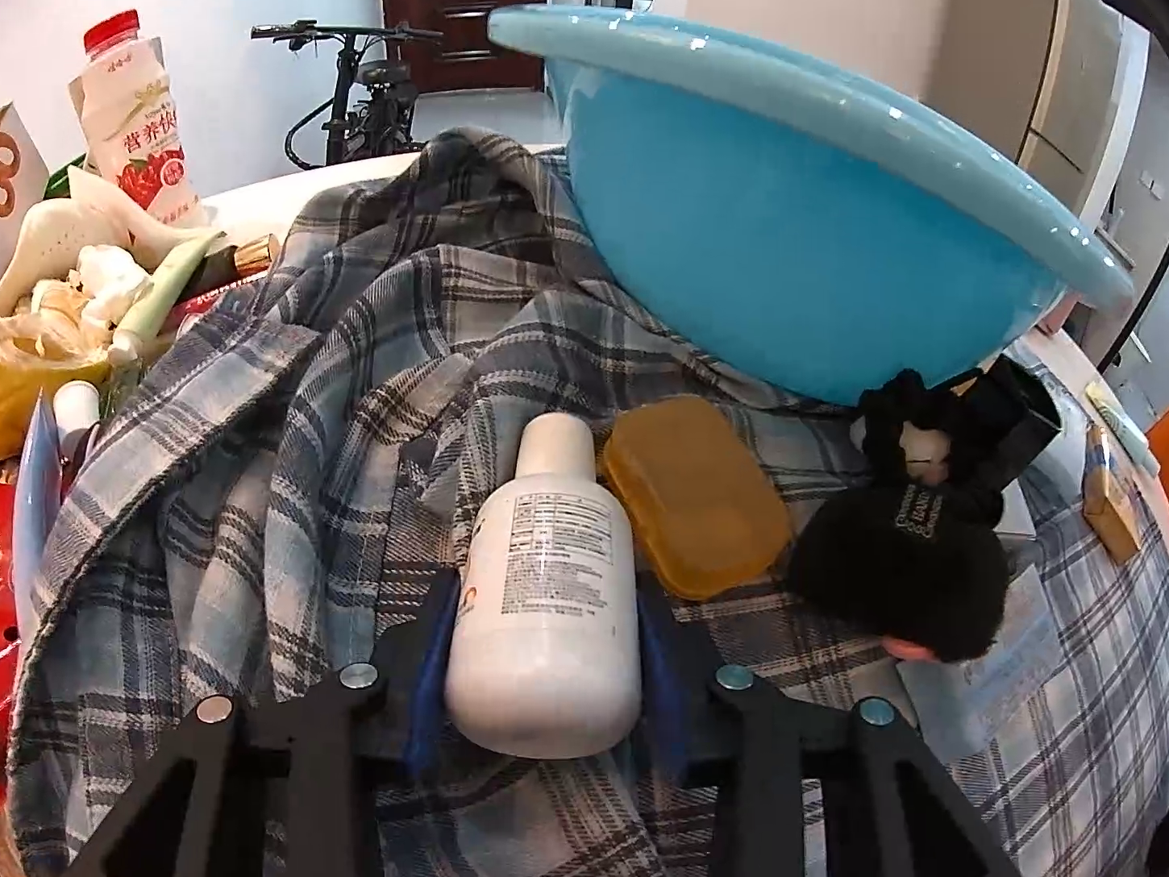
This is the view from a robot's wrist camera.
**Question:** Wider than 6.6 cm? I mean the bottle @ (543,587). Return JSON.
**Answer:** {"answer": false}

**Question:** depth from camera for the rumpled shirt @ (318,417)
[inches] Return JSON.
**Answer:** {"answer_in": 5.5}

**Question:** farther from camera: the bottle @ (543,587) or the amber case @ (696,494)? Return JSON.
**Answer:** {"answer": "amber case"}

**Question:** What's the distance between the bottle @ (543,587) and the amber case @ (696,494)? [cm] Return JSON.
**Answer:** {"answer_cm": 6.1}

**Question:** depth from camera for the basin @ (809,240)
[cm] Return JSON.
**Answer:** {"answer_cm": 10.8}

